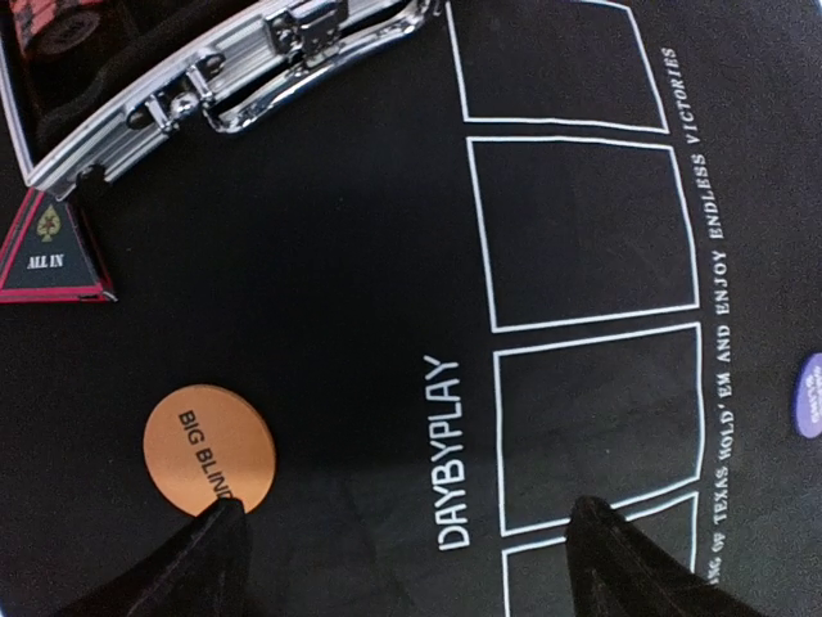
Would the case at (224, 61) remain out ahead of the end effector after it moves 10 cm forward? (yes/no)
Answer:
No
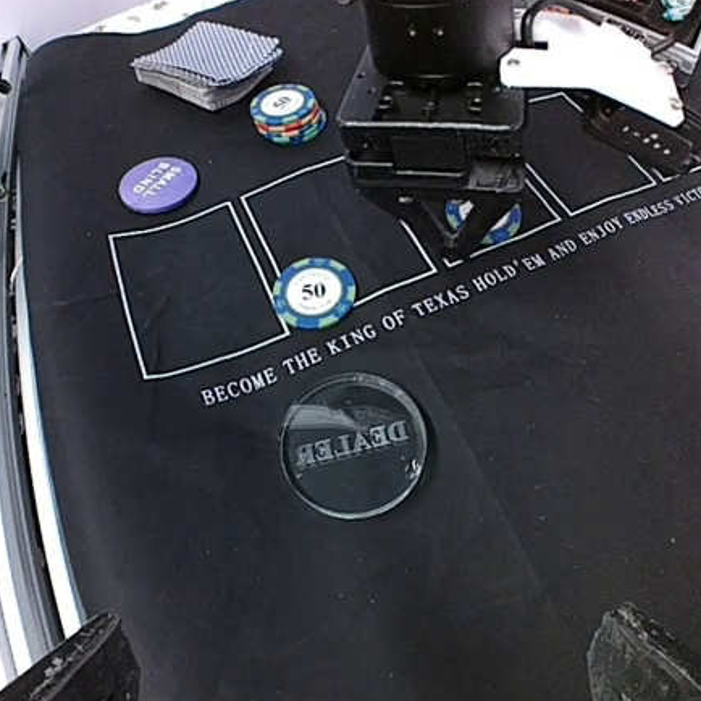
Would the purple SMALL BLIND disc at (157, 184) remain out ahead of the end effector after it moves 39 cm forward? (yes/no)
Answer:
No
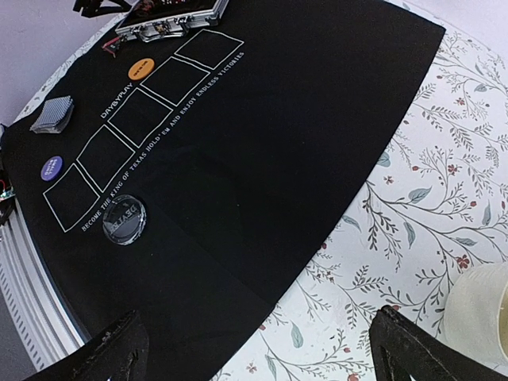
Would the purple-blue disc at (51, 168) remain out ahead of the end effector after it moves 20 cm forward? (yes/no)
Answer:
Yes
